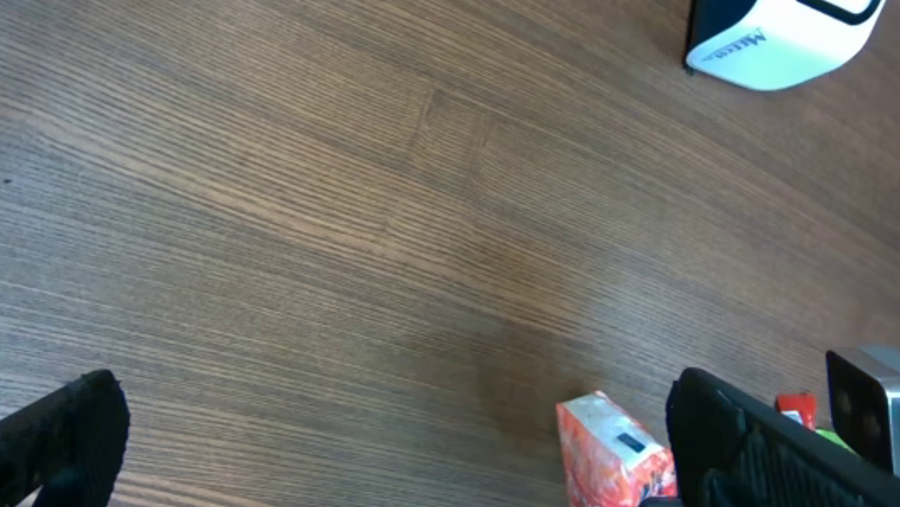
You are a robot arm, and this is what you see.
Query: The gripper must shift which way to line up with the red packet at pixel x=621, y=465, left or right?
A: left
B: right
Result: B
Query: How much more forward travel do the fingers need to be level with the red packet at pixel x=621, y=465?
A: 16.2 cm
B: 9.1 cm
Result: B
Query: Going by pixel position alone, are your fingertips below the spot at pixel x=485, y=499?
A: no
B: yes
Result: A
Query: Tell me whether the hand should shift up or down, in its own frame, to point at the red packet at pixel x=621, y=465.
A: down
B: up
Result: A
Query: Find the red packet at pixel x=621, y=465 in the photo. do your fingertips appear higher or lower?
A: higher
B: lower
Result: A
